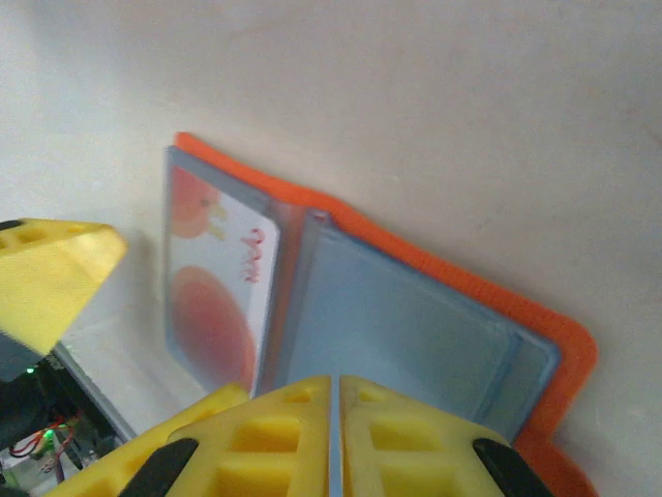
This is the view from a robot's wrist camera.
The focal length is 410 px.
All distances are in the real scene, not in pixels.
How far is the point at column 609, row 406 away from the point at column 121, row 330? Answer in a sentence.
They're about 24.4 centimetres apart.
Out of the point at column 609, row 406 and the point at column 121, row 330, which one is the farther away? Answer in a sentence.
The point at column 121, row 330 sits farther back.
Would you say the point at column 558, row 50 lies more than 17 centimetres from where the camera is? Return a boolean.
False
